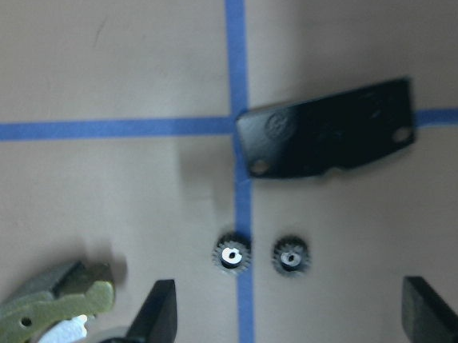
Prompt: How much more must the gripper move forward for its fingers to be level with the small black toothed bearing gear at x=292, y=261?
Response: 4.8 centimeters

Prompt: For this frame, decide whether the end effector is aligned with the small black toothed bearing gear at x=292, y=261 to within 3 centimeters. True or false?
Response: true

